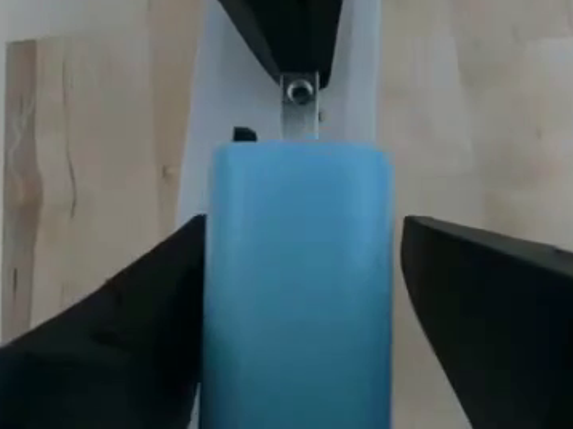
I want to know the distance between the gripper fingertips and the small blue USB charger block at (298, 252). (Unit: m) 0.032
